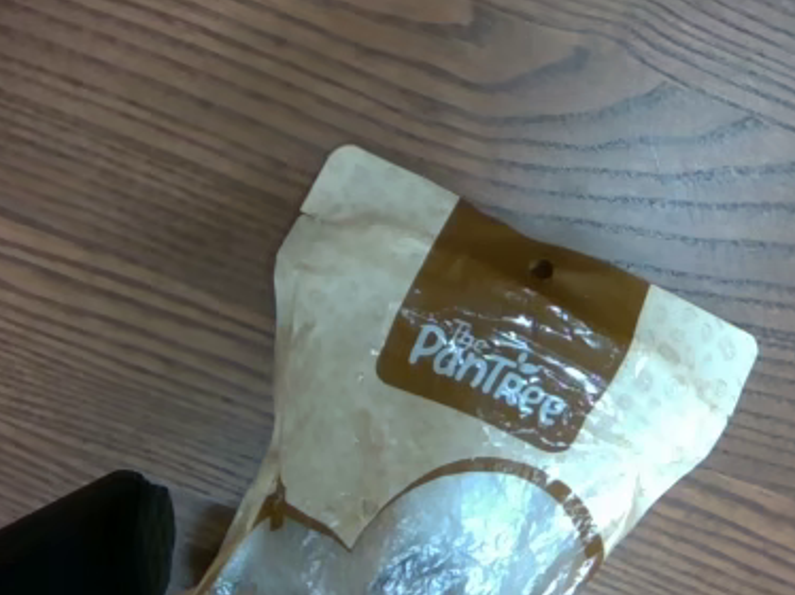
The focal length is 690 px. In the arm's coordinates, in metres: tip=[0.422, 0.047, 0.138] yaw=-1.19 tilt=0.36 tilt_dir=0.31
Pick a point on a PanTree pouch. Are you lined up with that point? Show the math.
PanTree pouch: at (506, 385)
Going straight down, the gripper lands at: (480, 340)
Offset right in the image ~ 0.008 m
Offset up in the image ~ -0.015 m
Image right, in the arm's axes = (cos(yaw), sin(yaw)) = (cos(-1.19), sin(-1.19)) = (0.372, -0.928)
Image up, in the arm's axes = (-sin(yaw), cos(yaw)) = (0.928, 0.372)
Move = offset right * image right + offset up * image up = 0.008 * (0.372, -0.928) + (-0.015) * (0.928, 0.372) = (-0.011, -0.013) m
Goal = tip + move = (0.422, 0.047) + (-0.011, -0.013) = (0.411, 0.034) m
Distance to move = sqrt((-0.011)**2 + (-0.013)**2) = 0.017 m
Lined up (within 0.02 m)? 0.017 < 0.02, so yes
